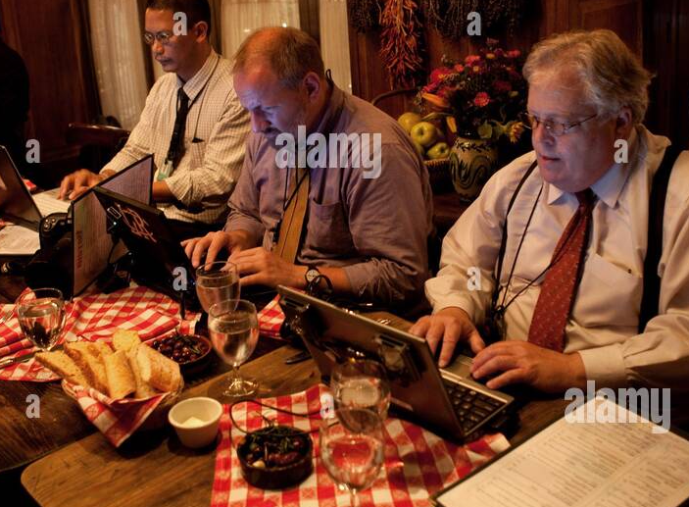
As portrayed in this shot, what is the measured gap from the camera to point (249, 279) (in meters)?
2.31

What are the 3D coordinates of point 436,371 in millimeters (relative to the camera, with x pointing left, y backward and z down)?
(-150, -1447, 190)

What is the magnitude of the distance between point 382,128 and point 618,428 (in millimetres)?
1235

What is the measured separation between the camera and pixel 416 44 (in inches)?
148

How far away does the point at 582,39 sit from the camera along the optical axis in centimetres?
194

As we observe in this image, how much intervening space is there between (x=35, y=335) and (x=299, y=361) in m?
0.60

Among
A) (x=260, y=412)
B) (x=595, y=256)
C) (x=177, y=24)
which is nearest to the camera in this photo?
(x=260, y=412)

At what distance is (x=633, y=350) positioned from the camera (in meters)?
1.85

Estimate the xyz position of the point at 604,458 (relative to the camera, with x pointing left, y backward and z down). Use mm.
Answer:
(-424, -1465, 333)

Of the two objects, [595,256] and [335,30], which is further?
[335,30]

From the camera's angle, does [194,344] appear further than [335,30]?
No

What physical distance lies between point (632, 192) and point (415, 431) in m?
0.80

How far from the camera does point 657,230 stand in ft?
6.44

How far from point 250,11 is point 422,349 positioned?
4278 millimetres

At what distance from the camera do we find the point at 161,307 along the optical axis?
7.37 ft

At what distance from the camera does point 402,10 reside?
3.74 m

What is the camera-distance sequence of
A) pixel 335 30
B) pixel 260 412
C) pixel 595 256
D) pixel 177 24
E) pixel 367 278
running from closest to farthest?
pixel 260 412, pixel 595 256, pixel 367 278, pixel 177 24, pixel 335 30

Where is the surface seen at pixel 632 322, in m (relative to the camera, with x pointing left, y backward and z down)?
(-0.65, -2.02, 0.15)

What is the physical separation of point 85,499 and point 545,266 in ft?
3.94

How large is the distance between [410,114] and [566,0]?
2.68 ft

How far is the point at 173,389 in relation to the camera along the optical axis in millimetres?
1768

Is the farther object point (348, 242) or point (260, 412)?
point (348, 242)

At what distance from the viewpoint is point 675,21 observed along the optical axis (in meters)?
3.29
